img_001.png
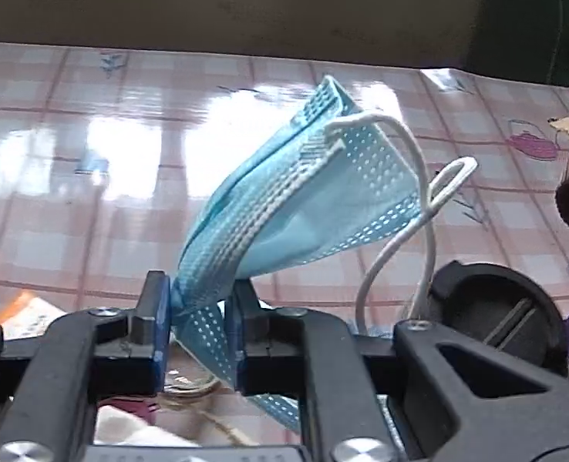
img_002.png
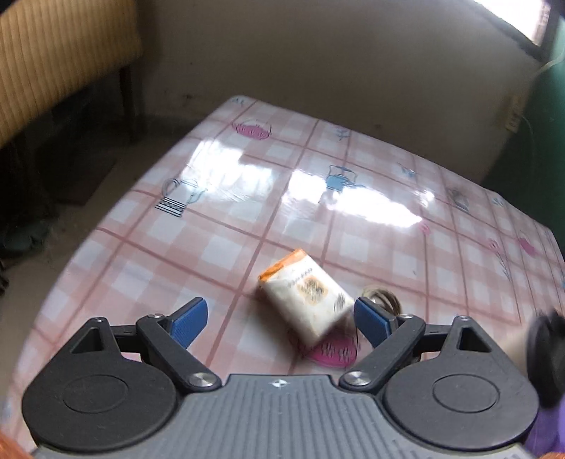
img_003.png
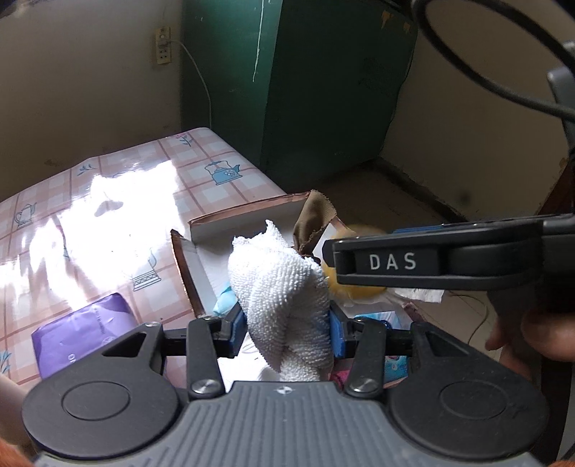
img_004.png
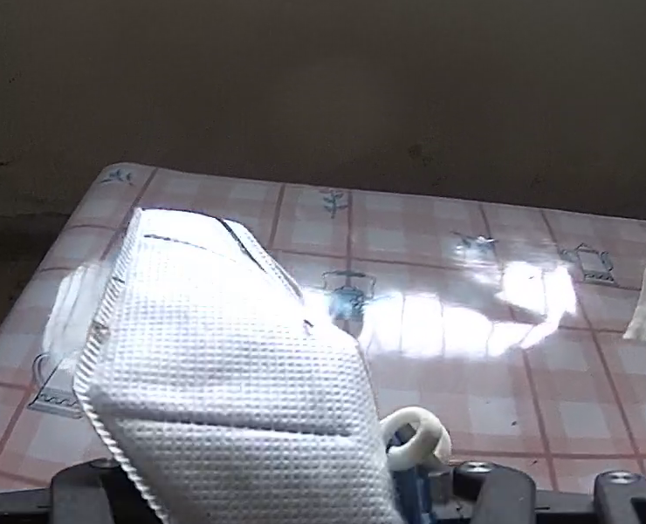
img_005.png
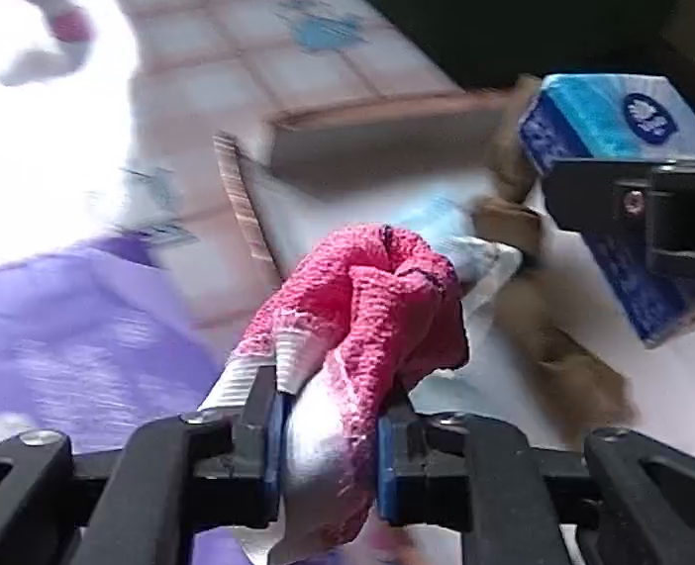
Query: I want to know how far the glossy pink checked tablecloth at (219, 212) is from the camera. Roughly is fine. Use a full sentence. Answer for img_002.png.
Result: The distance between the lens and the glossy pink checked tablecloth at (219, 212) is 277 millimetres.
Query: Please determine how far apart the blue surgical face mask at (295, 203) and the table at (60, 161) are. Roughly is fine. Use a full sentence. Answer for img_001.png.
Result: The distance of the blue surgical face mask at (295, 203) from the table at (60, 161) is about 360 millimetres.
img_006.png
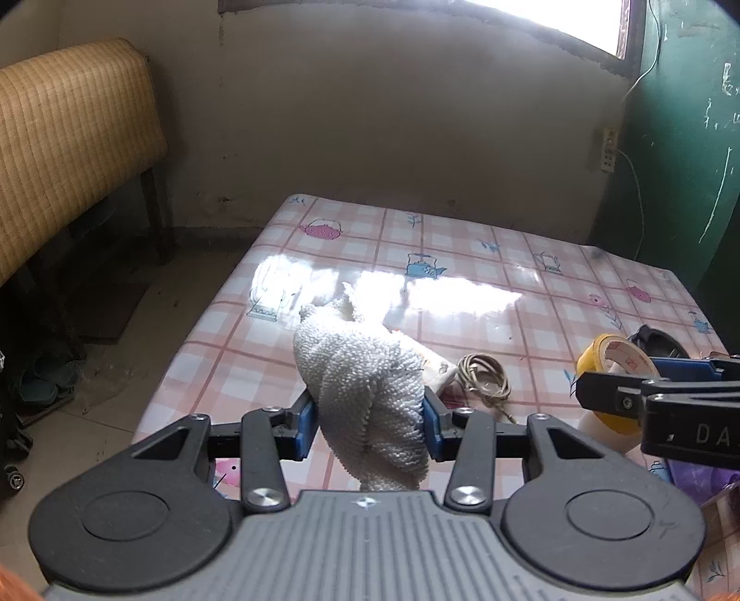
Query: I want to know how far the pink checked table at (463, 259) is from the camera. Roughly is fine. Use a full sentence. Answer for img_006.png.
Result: The range from the camera to the pink checked table at (463, 259) is 494 millimetres.
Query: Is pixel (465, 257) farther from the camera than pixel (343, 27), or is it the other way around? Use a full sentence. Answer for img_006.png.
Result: Comparing pixel (465, 257) with pixel (343, 27), the object at greater depth is pixel (343, 27).
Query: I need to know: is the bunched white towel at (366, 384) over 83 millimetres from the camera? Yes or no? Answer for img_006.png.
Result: Yes.
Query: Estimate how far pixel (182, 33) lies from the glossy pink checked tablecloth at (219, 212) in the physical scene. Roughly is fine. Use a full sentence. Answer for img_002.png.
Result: The glossy pink checked tablecloth at (219, 212) and pixel (182, 33) sit about 927 millimetres from each other.
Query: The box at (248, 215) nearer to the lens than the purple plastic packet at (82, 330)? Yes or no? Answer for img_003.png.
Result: No.
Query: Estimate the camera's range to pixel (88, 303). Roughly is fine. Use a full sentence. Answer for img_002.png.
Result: The depth of pixel (88, 303) is 185 millimetres.
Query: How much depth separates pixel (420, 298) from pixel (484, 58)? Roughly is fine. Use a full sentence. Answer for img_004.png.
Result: The front-to-back separation from pixel (420, 298) back to pixel (484, 58) is 605 millimetres.
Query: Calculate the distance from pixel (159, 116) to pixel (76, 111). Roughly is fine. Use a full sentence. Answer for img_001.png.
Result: Pixel (76, 111) lies at a distance from pixel (159, 116) of about 74 millimetres.
